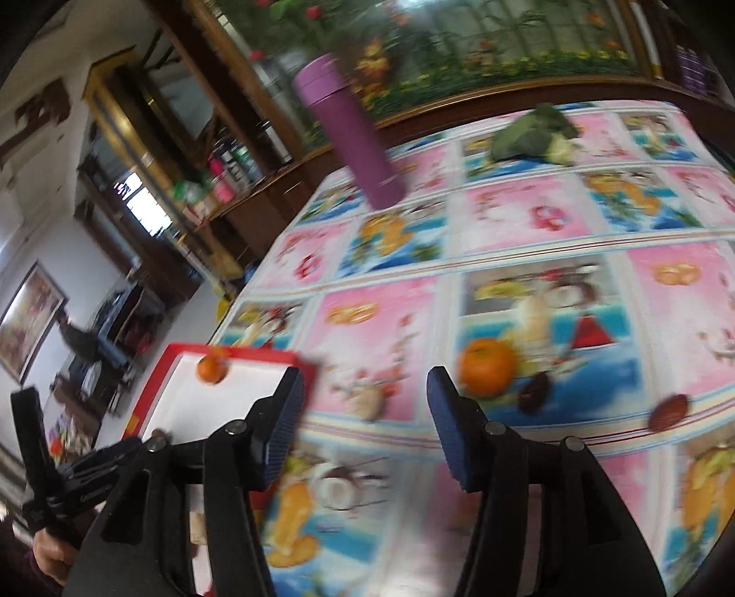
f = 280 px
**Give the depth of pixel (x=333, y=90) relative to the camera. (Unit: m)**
Somewhere near 0.263 meters.

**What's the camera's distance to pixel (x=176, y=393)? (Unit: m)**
About 0.295 meters.

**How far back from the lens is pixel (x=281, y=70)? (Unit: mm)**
Maybe 1001 millimeters.

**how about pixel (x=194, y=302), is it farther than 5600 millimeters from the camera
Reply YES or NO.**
NO.

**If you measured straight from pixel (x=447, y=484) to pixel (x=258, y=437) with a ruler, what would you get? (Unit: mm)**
It comes to 109 millimeters.

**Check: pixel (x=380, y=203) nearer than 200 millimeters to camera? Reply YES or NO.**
NO.

